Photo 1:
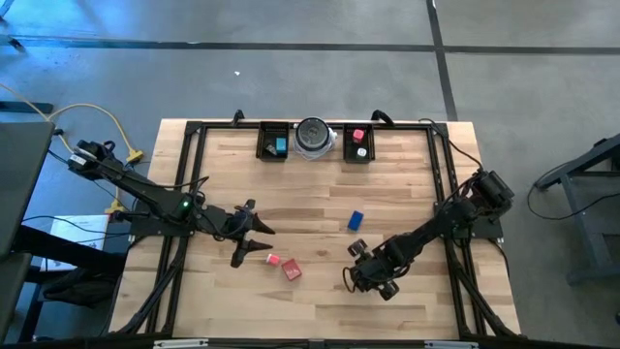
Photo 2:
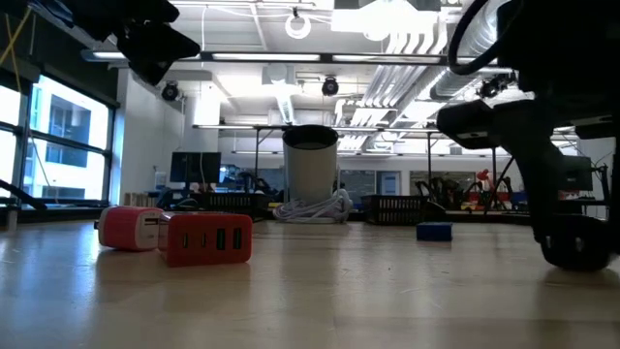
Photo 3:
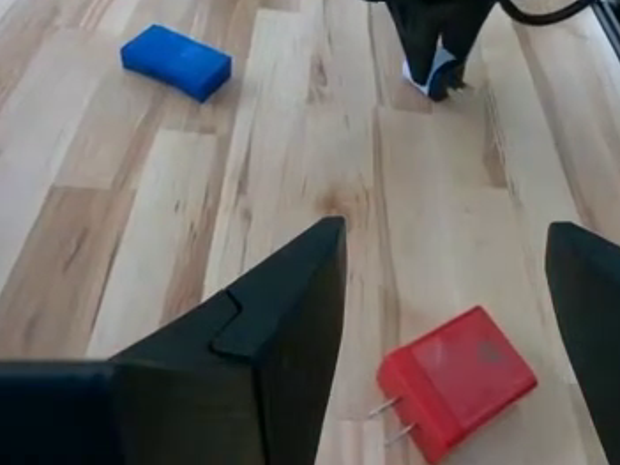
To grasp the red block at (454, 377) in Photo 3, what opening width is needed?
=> Just about 59mm.
